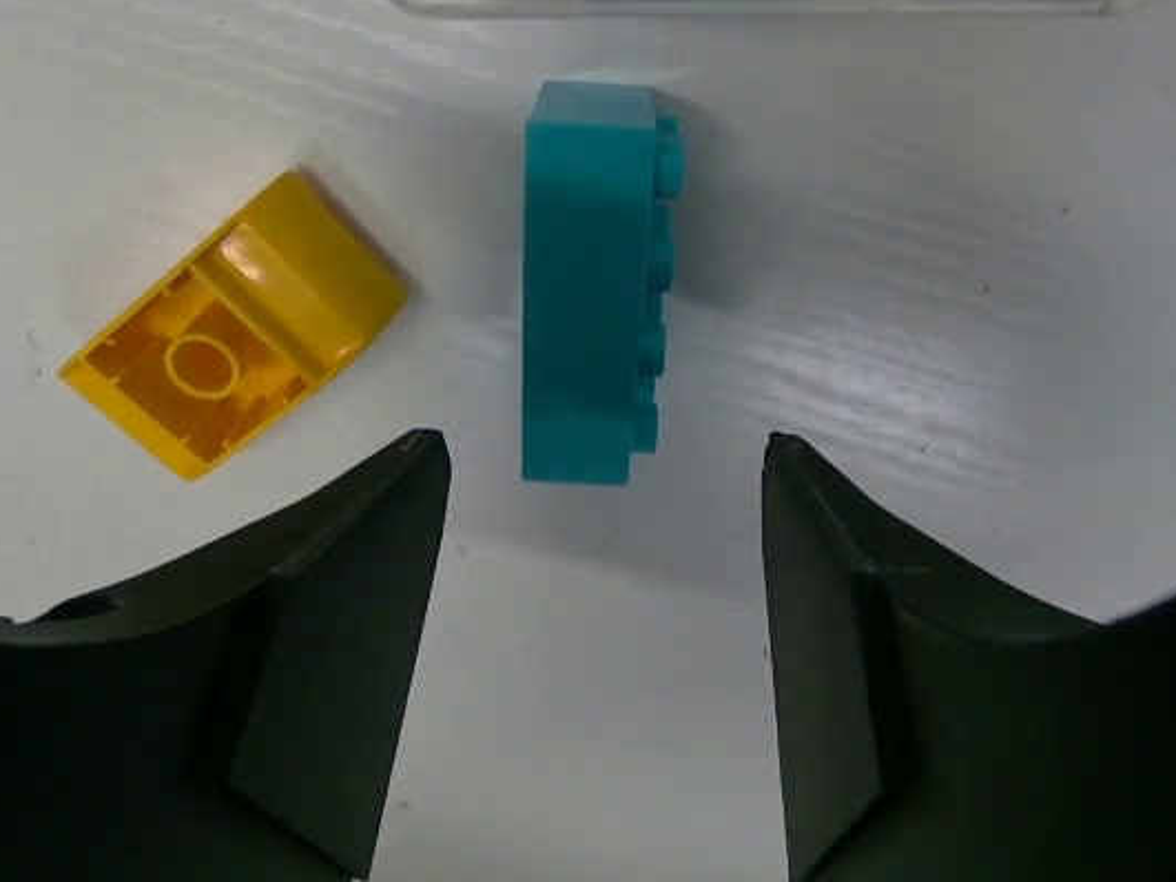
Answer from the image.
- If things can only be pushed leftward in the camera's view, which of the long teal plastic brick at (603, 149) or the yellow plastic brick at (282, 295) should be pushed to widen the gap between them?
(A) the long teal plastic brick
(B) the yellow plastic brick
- B
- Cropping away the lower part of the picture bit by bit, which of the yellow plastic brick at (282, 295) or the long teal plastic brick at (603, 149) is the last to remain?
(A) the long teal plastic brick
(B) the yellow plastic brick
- A
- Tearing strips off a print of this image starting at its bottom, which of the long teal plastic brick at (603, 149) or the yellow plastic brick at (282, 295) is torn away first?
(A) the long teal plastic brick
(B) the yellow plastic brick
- B
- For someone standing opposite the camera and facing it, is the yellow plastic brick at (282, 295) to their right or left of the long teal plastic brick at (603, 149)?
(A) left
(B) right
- B
